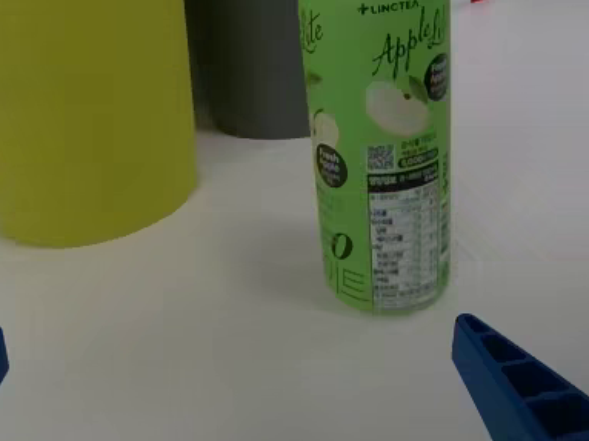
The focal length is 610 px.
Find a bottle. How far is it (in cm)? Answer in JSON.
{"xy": [374, 17], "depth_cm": 23.2}
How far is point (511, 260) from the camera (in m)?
0.32
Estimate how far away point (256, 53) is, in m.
0.48
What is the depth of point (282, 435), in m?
0.24
